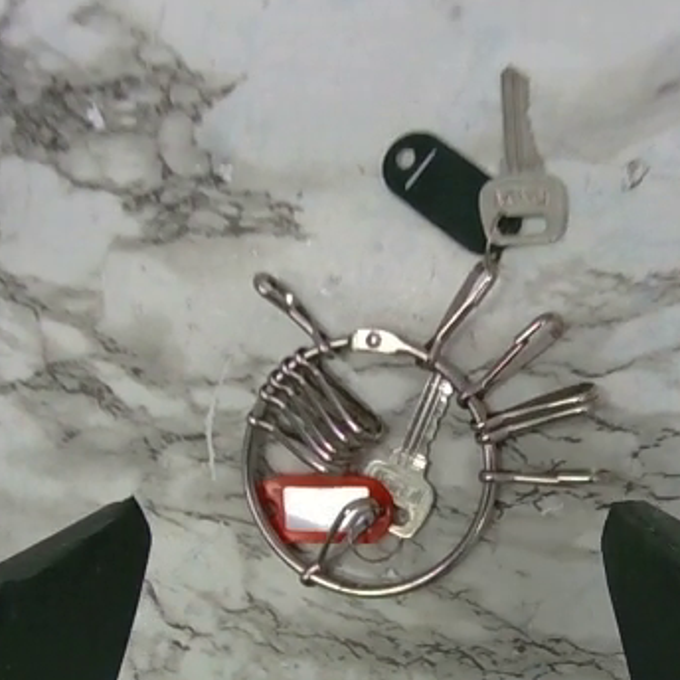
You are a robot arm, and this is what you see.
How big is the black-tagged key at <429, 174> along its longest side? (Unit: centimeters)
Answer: About 4 centimeters
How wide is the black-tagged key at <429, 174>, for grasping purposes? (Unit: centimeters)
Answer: About 2 centimeters
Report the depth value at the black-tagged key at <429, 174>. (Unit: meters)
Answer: About 0.24 meters
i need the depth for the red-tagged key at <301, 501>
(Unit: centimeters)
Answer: About 26 centimeters
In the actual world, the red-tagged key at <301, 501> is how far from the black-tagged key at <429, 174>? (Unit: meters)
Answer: About 0.11 meters
